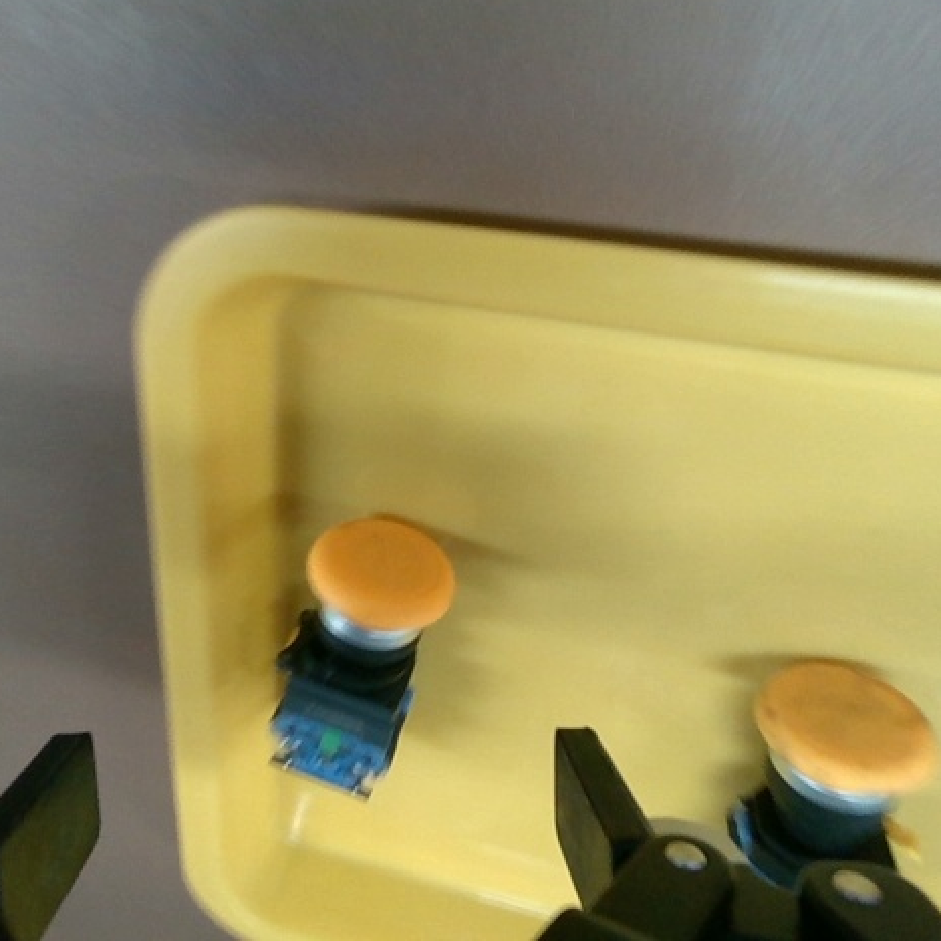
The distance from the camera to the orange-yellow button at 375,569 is 211 millimetres.
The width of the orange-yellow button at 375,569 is 40 millimetres.
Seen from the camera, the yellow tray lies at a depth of 195 millimetres.
